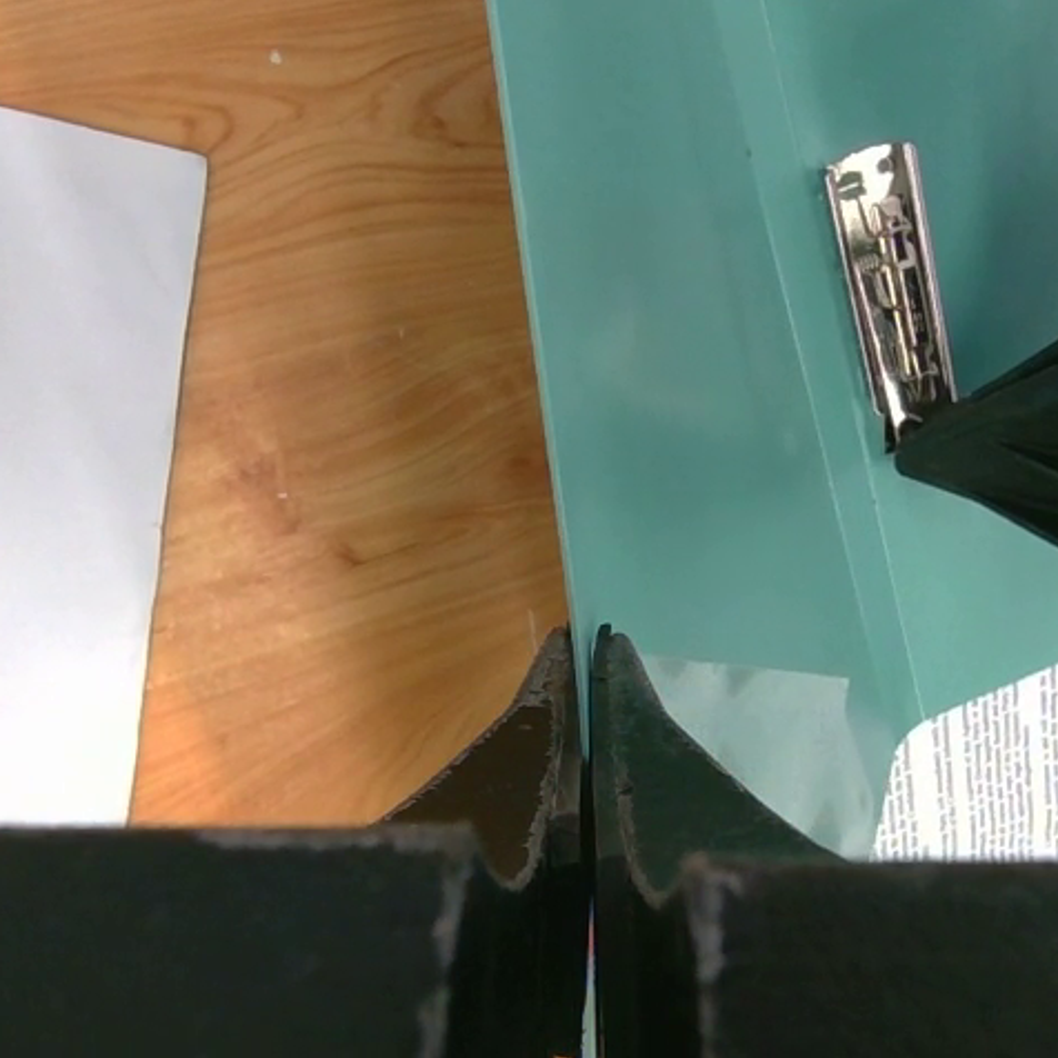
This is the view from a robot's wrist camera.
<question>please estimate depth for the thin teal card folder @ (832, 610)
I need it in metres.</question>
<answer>roughly 0.329 metres</answer>
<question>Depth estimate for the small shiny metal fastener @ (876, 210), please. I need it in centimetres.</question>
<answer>roughly 29.5 centimetres</answer>
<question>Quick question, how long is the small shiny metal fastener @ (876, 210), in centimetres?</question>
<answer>roughly 8.8 centimetres</answer>
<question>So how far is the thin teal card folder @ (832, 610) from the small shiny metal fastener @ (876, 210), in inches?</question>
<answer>roughly 5.1 inches</answer>
